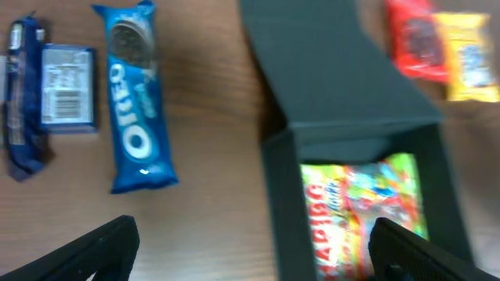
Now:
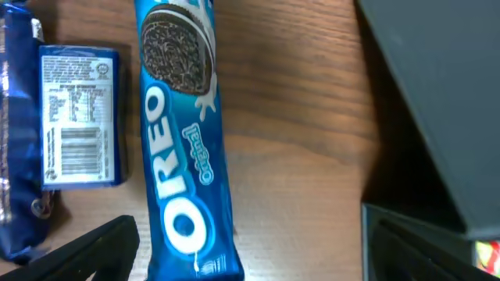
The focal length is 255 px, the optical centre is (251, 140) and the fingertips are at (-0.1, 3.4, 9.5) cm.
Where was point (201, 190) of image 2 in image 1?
[147, 121]
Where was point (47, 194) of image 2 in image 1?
[42, 135]
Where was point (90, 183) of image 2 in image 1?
[74, 123]
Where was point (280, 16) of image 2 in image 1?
[198, 34]
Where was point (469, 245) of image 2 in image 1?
[292, 133]
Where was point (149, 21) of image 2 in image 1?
[114, 29]
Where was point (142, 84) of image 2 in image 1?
[109, 63]
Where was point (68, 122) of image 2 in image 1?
[59, 87]
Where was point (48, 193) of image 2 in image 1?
[43, 134]
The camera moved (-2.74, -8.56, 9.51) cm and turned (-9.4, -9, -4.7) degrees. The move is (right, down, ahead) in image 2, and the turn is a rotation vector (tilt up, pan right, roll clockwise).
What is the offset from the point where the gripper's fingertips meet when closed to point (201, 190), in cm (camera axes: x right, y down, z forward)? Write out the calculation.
Same point in image 1: (147, 121)
Lens distortion: small
Without the rotation = (147, 121) rotated by (9.4, 9, 4.7) degrees = (193, 73)
Shift in y = 73 - 190 = -117 px
Pixels from centre = 73 - 140 = -67 px
Depth = (focal length · move down - pixels from centre · move ahead) / shift = (255 · (-8.56) - (-67) · 9.51) / (-117) = (-2182.8 - (-637.17)) / (-117) = -1545.63 / (-117) = 13.2 cm
Right of the camera = (x - centre x) · depth / focal length = (201 - 251) · 13.2 / 255 = -2.6 cm
Down from the camera = (y - centre y) · depth / focal length = (190 - 140) · 13.2 / 255 = 2.6 cm
From the fingertips = (right, down, depth) - fingertips = (-2.6, 2.6, 13.2) - (-0.1, 3.4, 9.5) = (-2.5, -0.8, 3.7) cm
Between the fingers? no
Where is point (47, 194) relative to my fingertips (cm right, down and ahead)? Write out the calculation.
Same point in image 1: (42, 135)
Lens distortion: small
Without the rotation = (42, 135) rotated by (9.4, 9, 4.7) degrees = (101, 81)
Shift in y = 81 - 194 = -113 px
Pixels from centre = 81 - 140 = -59 px
Depth = (focal length · move down - pixels from centre · move ahead) / shift = (255 · (-8.56) - (-59) · 9.51) / (-113) = (-2182.8 - (-561.09)) / (-113) = -1621.71 / (-113) = 14.4 cm
Right of the camera ≈ -11.8 cm
Down from the camera ≈ 3.1 cm
From the fingertips = (right, down, depth) - fingertips = (-11.8, 3.1, 14.4) - (-0.1, 3.4, 9.5) = (-11.7, -0.3, 4.9) cm
Between the fingers? no
